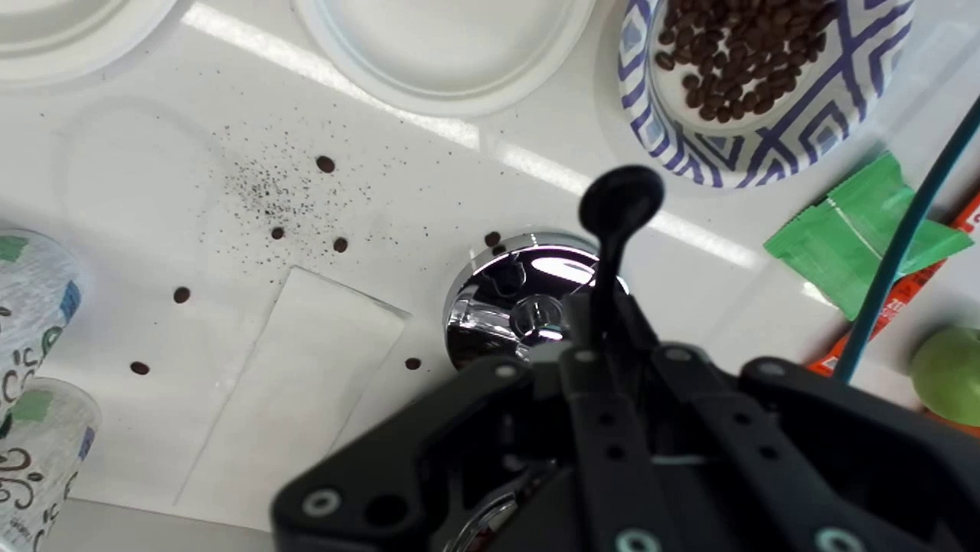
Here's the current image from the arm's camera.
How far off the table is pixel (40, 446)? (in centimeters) About 5.4 cm
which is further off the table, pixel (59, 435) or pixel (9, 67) Pixel (59, 435)
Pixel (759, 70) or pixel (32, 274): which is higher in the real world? Pixel (32, 274)
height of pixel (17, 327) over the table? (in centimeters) About 7.0 cm
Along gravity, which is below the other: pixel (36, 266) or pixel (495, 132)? Pixel (495, 132)
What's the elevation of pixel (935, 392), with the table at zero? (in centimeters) About 4.0 cm
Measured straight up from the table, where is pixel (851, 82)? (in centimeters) About 2.5 cm
